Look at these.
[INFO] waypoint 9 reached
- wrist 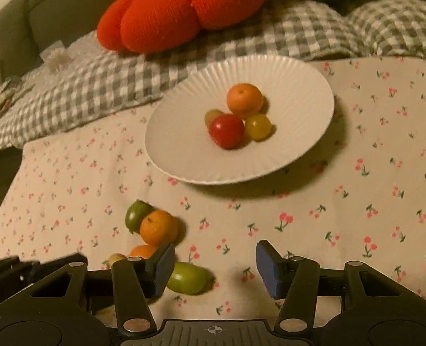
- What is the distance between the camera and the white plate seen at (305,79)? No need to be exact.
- 28 centimetres
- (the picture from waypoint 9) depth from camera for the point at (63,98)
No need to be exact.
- 46 centimetres
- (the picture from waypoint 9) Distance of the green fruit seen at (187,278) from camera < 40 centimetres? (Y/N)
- Y
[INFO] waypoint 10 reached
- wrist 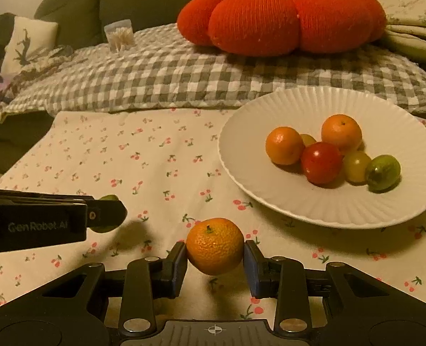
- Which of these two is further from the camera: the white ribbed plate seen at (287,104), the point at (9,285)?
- the white ribbed plate seen at (287,104)
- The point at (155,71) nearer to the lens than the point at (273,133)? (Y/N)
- N
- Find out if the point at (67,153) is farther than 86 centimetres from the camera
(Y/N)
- N
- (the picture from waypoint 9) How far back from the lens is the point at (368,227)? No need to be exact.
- 19 centimetres
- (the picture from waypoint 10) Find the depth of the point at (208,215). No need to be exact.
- 22 centimetres
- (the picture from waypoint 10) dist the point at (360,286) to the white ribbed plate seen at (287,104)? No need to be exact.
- 25 centimetres
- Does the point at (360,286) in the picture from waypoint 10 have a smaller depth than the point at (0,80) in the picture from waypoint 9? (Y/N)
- Y
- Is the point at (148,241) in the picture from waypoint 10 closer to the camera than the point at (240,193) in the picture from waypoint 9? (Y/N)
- Y
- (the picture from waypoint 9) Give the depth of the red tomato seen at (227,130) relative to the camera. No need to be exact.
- 27 centimetres
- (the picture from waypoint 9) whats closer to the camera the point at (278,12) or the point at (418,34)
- the point at (418,34)
